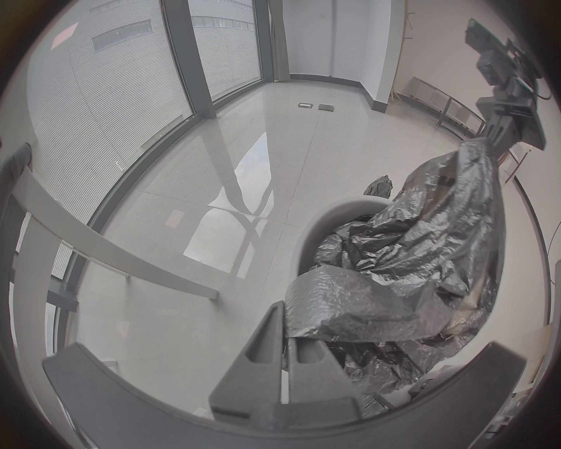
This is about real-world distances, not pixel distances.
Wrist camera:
Operator: Between point (190, 227) and point (172, 296), what's the distance?
Robot: 22.9cm
Operator: What's the z-distance of point (235, 163) from the camera?
Robot: 62.8cm
Operator: i need the depth for point (379, 106)
Robot: 96.7cm
Operator: What's the camera's distance to point (281, 286)?
Robot: 36.4cm
Operator: Who is nearer to the camera, point (172, 296) or point (357, 167)?
Robot: Point (172, 296)
Operator: is point (190, 227) nearer to camera compared to point (302, 117)
Reply YES or NO.
Robot: YES
